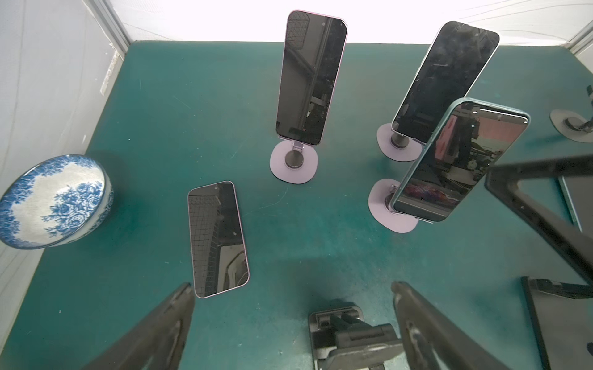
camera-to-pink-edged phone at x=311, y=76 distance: 22 centimeters.
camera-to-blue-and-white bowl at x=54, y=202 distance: 29 centimeters.
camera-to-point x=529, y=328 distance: 27 centimeters.
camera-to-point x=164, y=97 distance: 41 centimeters.
